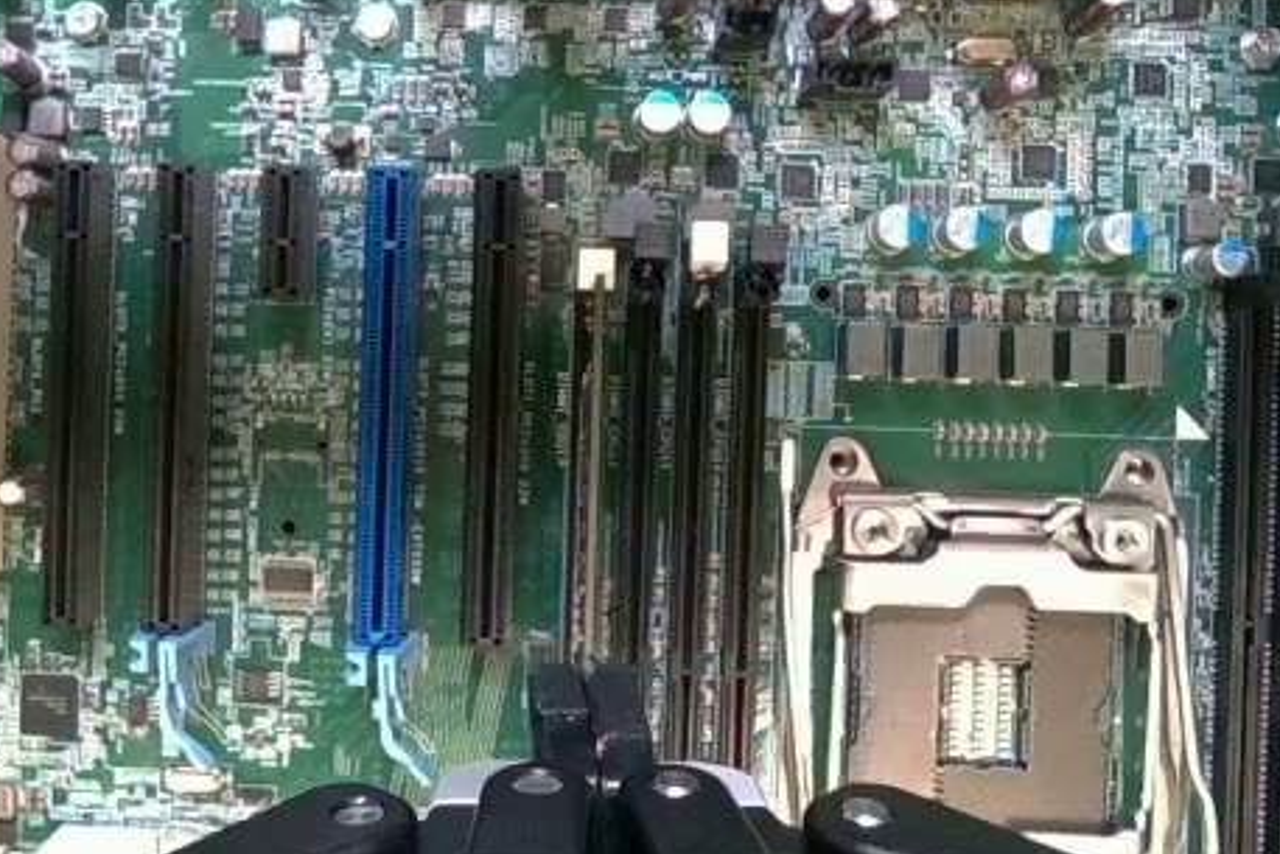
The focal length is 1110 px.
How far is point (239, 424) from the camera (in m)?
0.218
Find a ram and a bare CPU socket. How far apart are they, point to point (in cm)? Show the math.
Ram: pixel (583, 455), depth ≈ 21.3 cm
Bare CPU socket: pixel (987, 667), depth ≈ 20.9 cm
Offset in the image plane ≈ 8.7 cm
Depth offset = 21.3 − 20.9 = 0.4 cm
Straight-line distance = √(offset in the image plane² + depth offset²) = √(8.7² + 0.4²) = 8.7 cm
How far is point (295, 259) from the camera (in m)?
0.207
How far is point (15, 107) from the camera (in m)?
0.218
